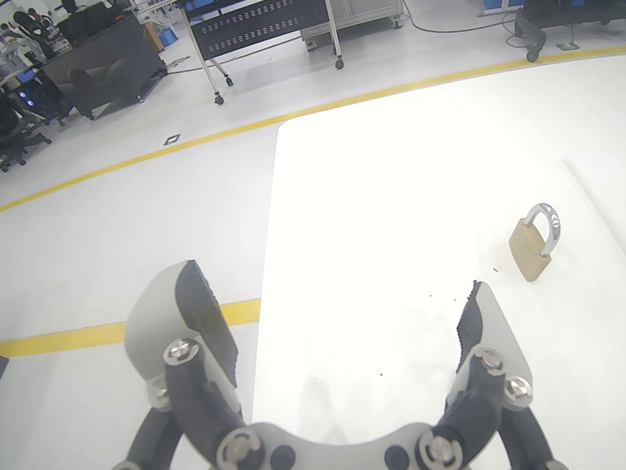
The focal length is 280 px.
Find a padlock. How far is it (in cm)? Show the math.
Location: (533, 244)
Edges: (513, 230), (552, 249)
Size in pixels = √((552 - 513)² + (249 - 230)²) = 43 px
Actual size ≈ 3.5 cm
Depth = focal length · actual size / size in pixels = 280 · 3.5 / 43 = 22.8 cm
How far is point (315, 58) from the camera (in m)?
2.431
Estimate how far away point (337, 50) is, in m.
2.119
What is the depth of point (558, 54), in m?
1.699
